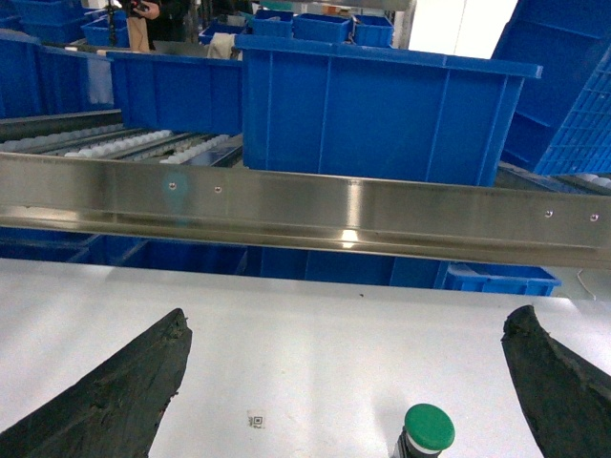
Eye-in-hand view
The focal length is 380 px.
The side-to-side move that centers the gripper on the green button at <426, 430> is 0.073 m to the right.
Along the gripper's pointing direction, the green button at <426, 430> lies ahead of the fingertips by 0.094 m.
